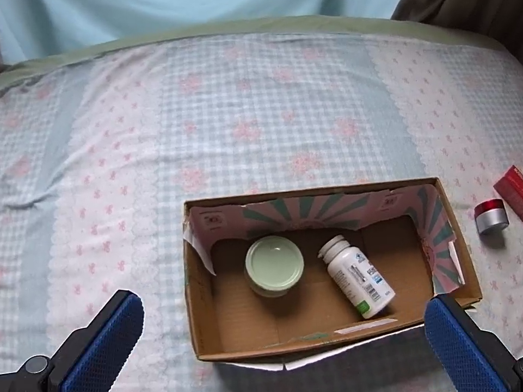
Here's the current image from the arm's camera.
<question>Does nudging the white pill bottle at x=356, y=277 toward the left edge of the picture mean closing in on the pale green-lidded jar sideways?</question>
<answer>yes</answer>
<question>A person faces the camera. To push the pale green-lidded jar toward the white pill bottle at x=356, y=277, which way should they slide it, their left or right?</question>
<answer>left</answer>
